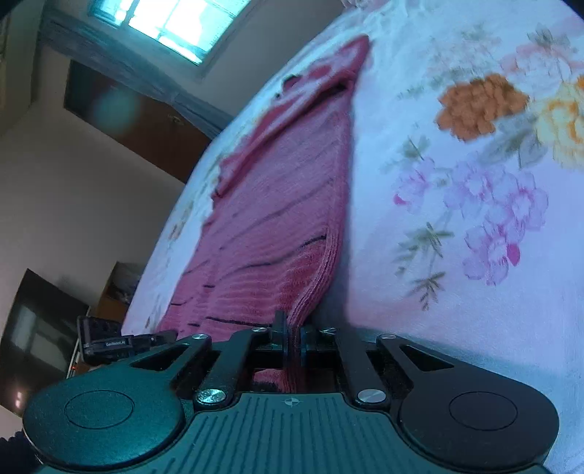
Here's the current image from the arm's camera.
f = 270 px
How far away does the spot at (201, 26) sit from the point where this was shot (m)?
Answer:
1.456
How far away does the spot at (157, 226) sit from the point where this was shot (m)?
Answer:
2.550
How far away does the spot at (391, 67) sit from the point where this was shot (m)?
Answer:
0.230
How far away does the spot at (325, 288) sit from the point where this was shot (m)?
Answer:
0.144
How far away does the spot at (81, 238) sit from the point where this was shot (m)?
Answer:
1.984
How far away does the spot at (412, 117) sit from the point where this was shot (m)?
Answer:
0.168
